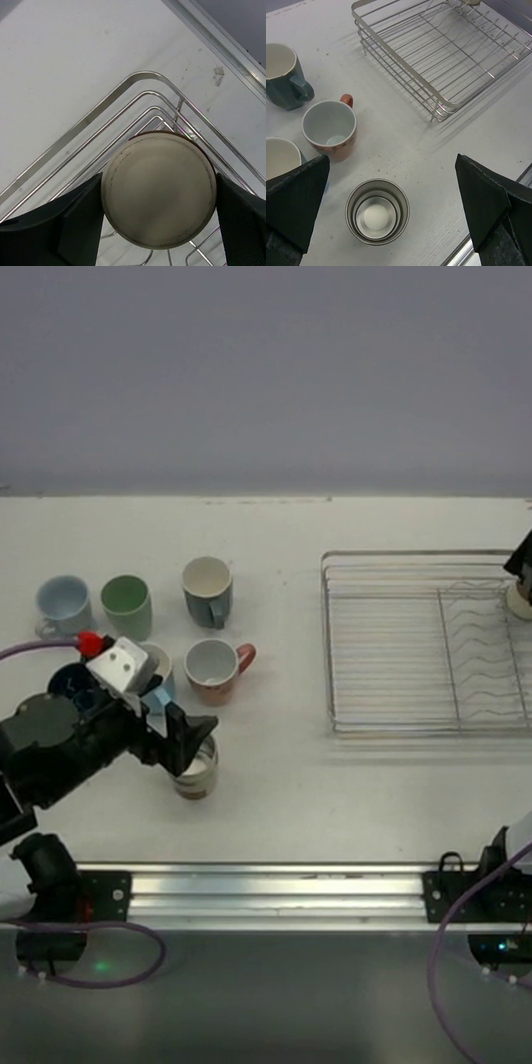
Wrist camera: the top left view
the beige cup at column 158, row 198_width (metres): 0.060
camera range to the beige cup at column 158, row 198 (metres): 0.122
